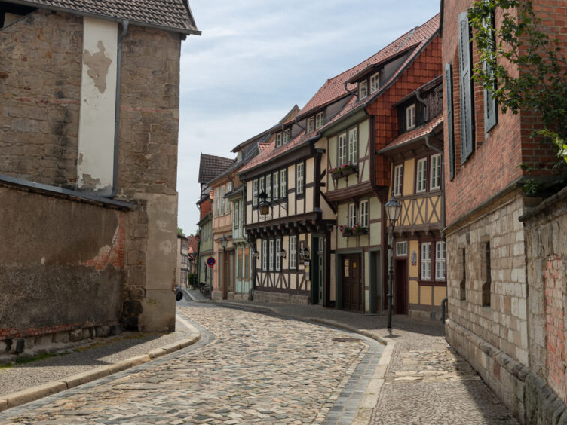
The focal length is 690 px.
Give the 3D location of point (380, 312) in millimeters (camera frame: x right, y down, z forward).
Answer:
(3371, 3473, 23820)

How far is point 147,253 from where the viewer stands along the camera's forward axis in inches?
600

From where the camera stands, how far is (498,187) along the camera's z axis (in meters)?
8.26

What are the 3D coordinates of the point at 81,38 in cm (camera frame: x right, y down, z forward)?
(-452, -388, 1545)

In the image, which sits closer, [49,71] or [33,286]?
[33,286]

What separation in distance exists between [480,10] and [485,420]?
4.21 m

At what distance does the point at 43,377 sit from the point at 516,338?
5.93 meters

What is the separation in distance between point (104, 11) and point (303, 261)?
16.4 meters

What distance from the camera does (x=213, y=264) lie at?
4155cm

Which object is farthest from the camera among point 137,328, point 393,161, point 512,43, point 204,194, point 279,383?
point 204,194

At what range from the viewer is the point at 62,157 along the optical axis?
49.5 feet

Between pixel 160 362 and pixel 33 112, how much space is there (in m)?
6.89

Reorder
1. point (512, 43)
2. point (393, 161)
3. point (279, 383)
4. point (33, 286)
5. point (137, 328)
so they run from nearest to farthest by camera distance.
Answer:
point (512, 43) → point (279, 383) → point (33, 286) → point (137, 328) → point (393, 161)

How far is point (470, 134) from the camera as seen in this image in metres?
10.3

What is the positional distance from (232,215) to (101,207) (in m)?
27.2

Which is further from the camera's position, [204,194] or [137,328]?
[204,194]

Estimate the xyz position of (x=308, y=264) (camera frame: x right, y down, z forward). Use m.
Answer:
(1.05, 2.24, 29.40)

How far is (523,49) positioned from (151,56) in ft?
34.3

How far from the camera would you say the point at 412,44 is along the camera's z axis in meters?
25.3

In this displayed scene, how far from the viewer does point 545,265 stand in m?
5.93

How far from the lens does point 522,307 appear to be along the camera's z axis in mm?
7059

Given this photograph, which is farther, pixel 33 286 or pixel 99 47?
pixel 99 47

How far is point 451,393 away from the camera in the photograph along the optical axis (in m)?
8.23
